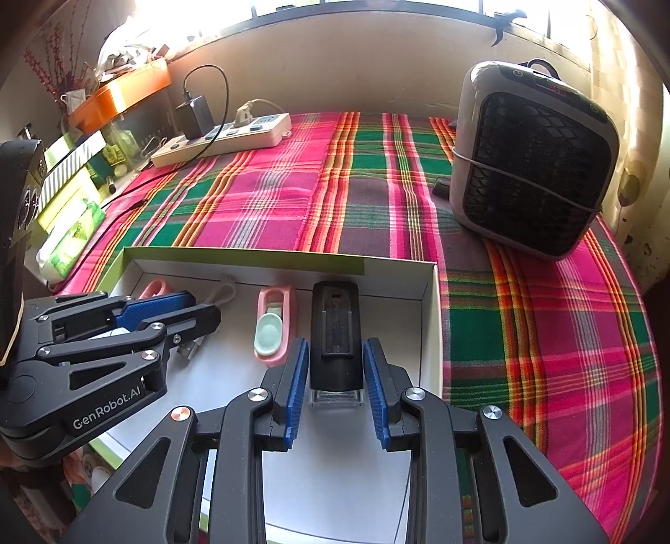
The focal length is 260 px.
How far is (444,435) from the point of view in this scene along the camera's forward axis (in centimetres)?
5.7

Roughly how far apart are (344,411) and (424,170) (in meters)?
0.235

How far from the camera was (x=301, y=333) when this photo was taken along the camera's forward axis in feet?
0.476

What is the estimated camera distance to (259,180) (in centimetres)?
24.7

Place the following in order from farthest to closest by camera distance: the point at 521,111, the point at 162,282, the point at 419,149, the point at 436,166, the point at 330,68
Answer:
the point at 330,68 → the point at 419,149 → the point at 436,166 → the point at 162,282 → the point at 521,111

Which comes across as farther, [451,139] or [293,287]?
[451,139]

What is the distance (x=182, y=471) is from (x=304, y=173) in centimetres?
26.1

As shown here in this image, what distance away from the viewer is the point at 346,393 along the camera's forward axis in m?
0.109

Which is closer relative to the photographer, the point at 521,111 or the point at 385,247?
the point at 521,111

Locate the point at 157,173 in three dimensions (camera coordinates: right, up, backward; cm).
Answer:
(-29.8, 18.2, -33.6)

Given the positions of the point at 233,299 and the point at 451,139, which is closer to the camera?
the point at 233,299

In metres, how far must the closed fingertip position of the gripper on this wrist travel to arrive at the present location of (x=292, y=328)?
0.027

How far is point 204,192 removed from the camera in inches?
10.10

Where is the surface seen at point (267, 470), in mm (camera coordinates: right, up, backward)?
(-33, -96, -102)

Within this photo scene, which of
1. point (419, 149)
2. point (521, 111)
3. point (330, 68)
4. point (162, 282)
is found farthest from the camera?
point (330, 68)

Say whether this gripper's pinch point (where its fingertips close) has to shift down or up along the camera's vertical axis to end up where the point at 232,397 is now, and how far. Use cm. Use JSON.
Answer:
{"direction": "down", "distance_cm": 2.9}

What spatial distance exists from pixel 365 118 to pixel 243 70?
11.41 inches

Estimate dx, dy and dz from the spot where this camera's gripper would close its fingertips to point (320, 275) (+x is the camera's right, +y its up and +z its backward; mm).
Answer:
(-9, 40, -17)

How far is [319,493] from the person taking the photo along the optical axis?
0.093 metres

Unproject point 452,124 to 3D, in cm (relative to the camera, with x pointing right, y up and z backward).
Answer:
(18.2, 23.9, -31.0)

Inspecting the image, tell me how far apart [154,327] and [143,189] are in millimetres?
342

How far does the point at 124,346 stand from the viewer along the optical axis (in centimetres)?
8.1

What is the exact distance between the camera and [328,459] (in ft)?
0.342

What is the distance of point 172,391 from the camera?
0.423 ft

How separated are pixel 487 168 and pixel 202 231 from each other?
0.772 ft

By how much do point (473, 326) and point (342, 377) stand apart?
0.285 ft

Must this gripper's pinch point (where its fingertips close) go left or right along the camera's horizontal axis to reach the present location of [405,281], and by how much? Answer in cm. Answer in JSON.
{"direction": "right", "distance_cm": 3.8}
